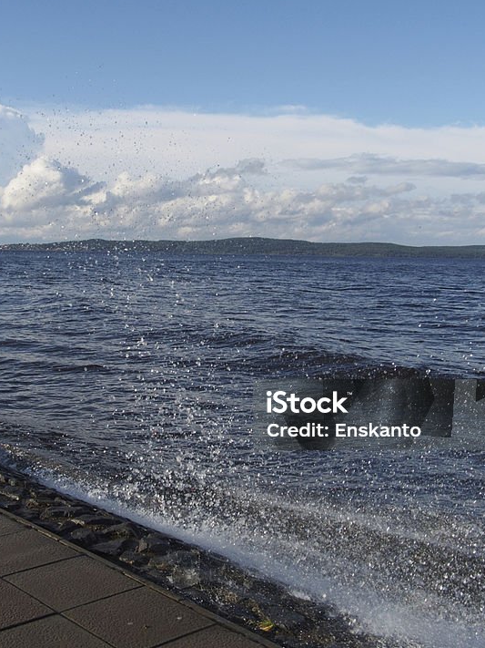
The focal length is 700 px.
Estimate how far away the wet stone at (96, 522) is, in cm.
514.1
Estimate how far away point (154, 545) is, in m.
4.852
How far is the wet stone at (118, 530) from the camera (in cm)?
500.4
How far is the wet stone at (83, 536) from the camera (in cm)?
481.6
